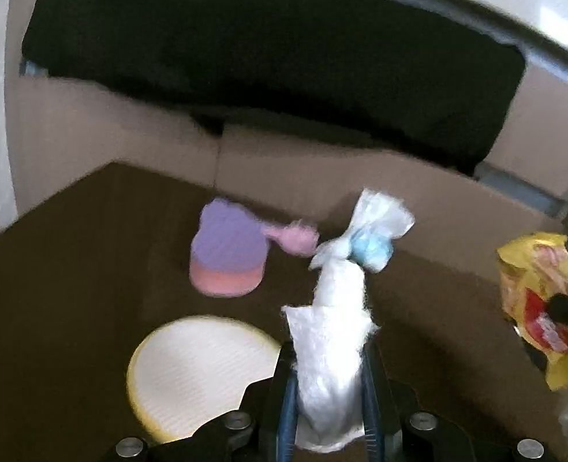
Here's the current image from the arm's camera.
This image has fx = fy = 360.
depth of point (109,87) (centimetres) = 40.0
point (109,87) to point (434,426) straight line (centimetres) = 48.7
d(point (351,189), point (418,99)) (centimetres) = 13.0
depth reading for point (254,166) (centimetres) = 42.2
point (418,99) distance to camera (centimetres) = 31.5
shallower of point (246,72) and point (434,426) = point (434,426)
